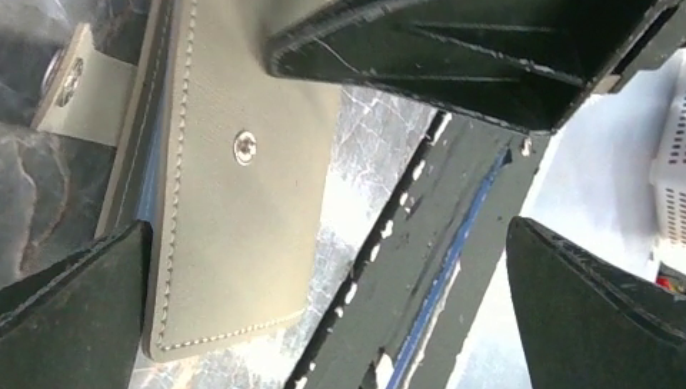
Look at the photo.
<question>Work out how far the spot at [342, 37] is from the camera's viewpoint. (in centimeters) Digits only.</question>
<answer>14.8</answer>
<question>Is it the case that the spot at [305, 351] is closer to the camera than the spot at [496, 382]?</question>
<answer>yes</answer>
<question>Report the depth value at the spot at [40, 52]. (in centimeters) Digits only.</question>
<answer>13.9</answer>
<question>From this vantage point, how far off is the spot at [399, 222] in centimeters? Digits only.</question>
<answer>27.9</answer>
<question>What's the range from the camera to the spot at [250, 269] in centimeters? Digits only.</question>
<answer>17.1</answer>
